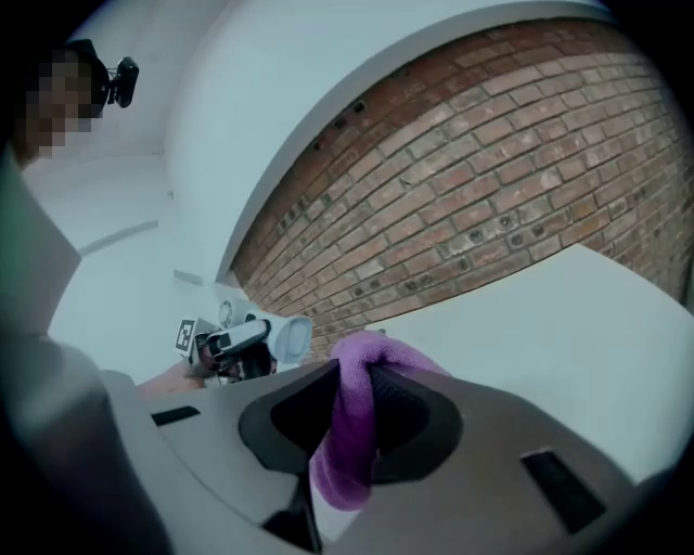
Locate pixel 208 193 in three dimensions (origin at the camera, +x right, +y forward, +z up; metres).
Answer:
(-0.717, 0.612, 0.439)

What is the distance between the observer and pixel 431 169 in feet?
1.23

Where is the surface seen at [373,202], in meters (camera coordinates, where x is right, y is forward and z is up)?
(0.071, 0.482, 0.246)

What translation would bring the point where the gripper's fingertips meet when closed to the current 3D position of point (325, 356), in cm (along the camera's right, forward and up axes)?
(-14.6, 83.0, -40.7)

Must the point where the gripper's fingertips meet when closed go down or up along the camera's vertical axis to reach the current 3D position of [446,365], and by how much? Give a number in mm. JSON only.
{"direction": "down", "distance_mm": 126}

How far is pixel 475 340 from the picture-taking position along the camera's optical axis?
293mm

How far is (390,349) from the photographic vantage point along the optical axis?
9.3cm

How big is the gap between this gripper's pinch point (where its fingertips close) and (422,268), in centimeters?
46.1

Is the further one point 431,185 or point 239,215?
point 239,215

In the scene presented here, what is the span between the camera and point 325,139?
0.45m

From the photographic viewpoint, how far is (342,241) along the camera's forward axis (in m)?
0.59

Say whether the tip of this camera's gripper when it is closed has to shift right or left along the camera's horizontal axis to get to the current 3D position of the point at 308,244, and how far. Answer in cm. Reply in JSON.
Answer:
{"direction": "left", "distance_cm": 17.0}

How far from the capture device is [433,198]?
0.40 meters

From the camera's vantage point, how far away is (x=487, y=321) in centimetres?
31.2

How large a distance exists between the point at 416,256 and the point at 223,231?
85.6cm

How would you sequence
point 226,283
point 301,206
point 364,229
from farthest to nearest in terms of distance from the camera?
point 226,283 → point 301,206 → point 364,229

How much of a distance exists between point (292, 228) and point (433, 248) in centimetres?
55.6

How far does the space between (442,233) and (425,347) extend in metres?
0.32

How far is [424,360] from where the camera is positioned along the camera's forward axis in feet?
0.30

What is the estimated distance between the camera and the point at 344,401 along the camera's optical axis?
0.295ft

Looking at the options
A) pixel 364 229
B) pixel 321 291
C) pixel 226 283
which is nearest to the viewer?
pixel 364 229

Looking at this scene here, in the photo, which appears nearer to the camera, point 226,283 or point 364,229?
point 364,229

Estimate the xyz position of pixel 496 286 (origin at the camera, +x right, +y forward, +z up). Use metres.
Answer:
(0.417, 0.381, -0.018)

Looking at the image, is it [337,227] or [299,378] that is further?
[337,227]

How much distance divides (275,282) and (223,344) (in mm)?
707

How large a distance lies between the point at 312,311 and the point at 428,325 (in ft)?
1.85

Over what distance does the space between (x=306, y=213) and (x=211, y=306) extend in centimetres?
97.9
